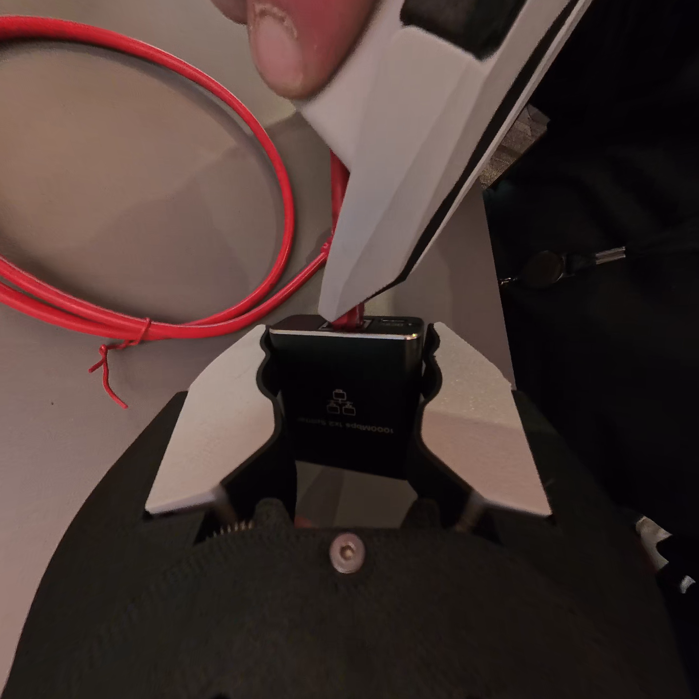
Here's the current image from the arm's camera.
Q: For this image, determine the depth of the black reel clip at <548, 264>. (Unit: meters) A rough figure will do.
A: 0.23m
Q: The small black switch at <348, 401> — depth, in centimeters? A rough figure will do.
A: 10cm
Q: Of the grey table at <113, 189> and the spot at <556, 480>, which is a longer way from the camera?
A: The grey table at <113, 189>
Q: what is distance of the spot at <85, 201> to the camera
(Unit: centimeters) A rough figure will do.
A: 13cm
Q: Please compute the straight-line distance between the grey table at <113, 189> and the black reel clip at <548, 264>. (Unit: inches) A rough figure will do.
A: 11in
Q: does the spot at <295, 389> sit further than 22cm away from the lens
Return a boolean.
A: False
